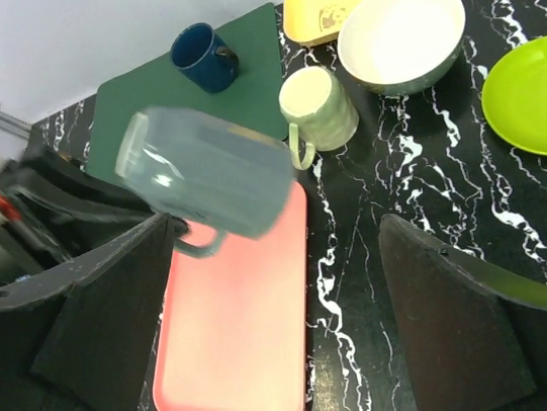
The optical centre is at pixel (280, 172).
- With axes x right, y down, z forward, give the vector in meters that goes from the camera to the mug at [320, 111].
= 0.048, -0.073, 0.478
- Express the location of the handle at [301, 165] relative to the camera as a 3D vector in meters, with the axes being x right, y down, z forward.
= 0.029, -0.009, 0.538
